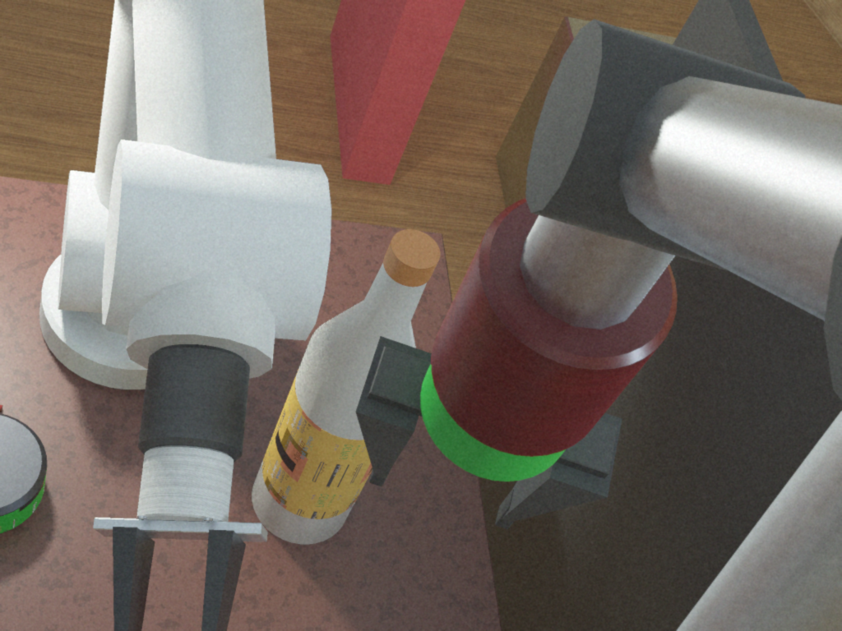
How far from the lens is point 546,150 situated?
0.357 meters

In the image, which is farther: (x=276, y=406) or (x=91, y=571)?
(x=276, y=406)

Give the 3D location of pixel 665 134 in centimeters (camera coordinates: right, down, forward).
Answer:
(6.2, -4.6, 30.2)

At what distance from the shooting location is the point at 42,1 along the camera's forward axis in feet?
7.245

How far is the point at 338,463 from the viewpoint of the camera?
2.662ft

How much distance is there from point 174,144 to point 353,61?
1545 mm

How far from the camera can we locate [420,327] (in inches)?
41.96

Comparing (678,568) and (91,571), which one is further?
(678,568)

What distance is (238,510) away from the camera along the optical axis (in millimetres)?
901

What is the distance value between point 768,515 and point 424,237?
19.24 inches

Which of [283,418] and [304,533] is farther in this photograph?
[304,533]

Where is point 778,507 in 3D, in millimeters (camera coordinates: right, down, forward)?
(67, 36, 226)

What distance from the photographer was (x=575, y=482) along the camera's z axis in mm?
503

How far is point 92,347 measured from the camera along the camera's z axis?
908mm

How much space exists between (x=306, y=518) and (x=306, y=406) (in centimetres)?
12.2

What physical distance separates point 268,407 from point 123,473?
0.428 ft

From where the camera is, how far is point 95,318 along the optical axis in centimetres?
92.0
